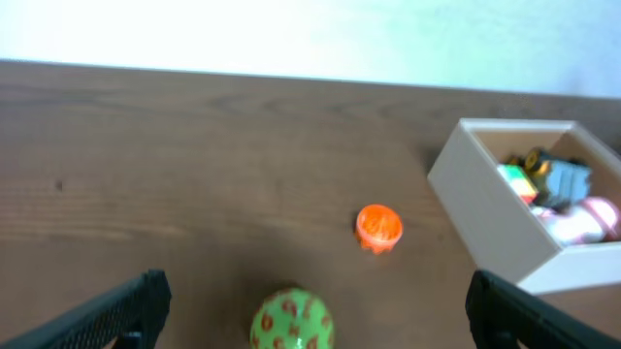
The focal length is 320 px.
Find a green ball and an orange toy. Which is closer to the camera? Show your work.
Green ball: pixel (292, 323), depth ≈ 22.6 cm
Orange toy: pixel (378, 221), depth ≈ 35.8 cm
Comparison: 22.6 < 35.8
Closer to the camera: green ball
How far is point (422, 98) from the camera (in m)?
0.624
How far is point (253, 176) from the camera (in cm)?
41.0
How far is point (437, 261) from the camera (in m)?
0.361
